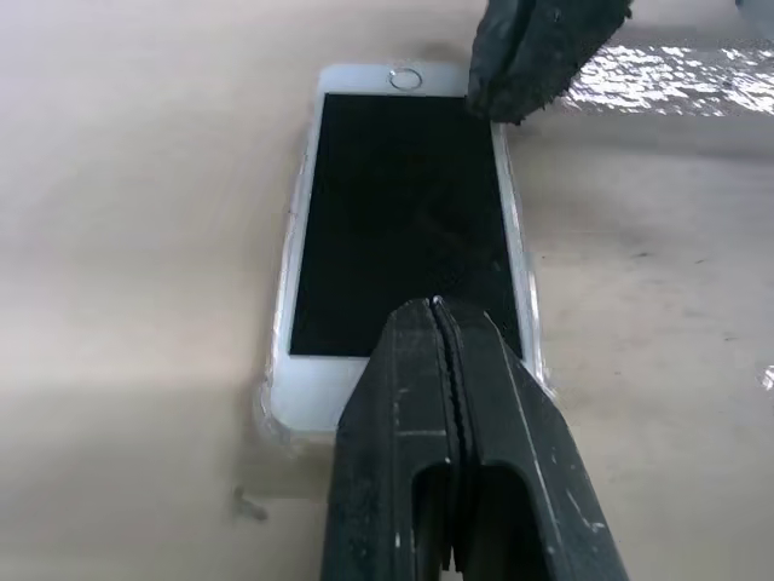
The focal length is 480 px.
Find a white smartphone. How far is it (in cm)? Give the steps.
Location: (404, 208)
Edge pixels: (283, 253), (520, 232)
Apparent size = sqrt((520 - 283)^2 + (253 - 232)^2) = 238 px
Actual size: about 6.0 cm
Depth = focal length * actual size / apparent size = 480 * 6.0 / 238 = 12.1 cm
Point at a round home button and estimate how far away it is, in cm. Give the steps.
Location: (404, 79)
Edge pixels: (390, 79), (421, 79)
Apparent size = 421 - 390 = 31 px
Actual size: about 1.0 cm
Depth = focal length * actual size / apparent size = 480 * 1.0 / 31 = 15.5 cm
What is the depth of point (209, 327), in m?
0.12
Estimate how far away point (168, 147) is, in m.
0.16
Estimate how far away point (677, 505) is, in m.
0.09
